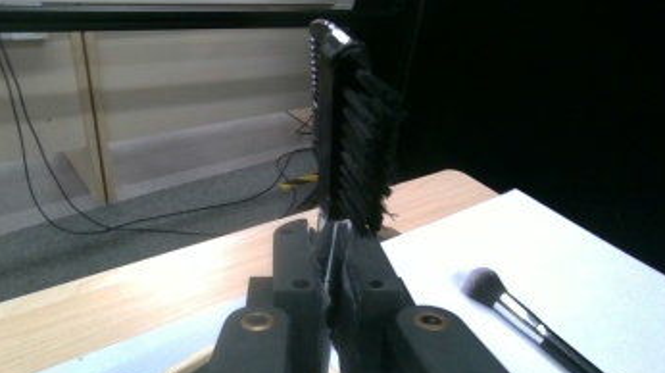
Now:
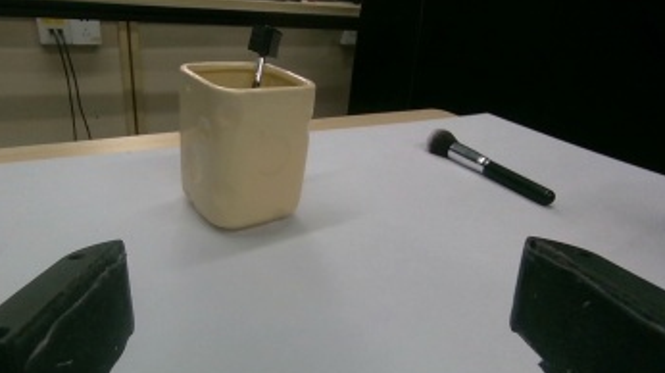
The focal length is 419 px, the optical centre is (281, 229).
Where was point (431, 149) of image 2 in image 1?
[472, 293]
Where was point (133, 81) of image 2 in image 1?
[90, 78]
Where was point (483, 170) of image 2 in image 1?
[542, 342]
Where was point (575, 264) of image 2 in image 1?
on the gripper
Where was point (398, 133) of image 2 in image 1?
[426, 251]
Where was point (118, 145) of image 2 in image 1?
[66, 303]
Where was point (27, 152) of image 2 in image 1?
out of view
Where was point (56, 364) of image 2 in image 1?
on the gripper
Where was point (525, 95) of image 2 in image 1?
[535, 118]
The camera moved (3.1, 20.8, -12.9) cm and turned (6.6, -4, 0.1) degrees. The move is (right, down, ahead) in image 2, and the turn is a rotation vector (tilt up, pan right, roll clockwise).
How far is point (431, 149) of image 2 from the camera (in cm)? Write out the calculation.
Match in image 1: (472, 293)
Lens distortion: small
Without the rotation = (472, 293) rotated by (-6.6, 4, -0.1) degrees = (514, 346)
Parallax in y = 346 - 149 = 197 px
Pixels from centre = 346 - 229 = 117 px
Depth = (focal length × move down - pixels from centre × move ahead) / parallax = (419 × 20.8 - 117 × (-12.9)) / 197 = (8715.2 - (-1509.3)) / 197 = 10224.5 / 197 = 51.9 cm
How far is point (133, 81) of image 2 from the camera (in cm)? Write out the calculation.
Match in image 1: (90, 78)
Lens distortion: small
Without the rotation = (90, 78) rotated by (-6.6, 4, -0.1) degrees = (130, 134)
Parallax in y = 134 - 81 = 53 px
Pixels from centre = 134 - 229 = -95 px
Depth = (focal length × move down - pixels from centre × move ahead) / parallax = (419 × 20.8 - (-95) × (-12.9)) / 53 = (8715.2 - 1225.5) / 53 = 7489.7 / 53 = 141.3 cm
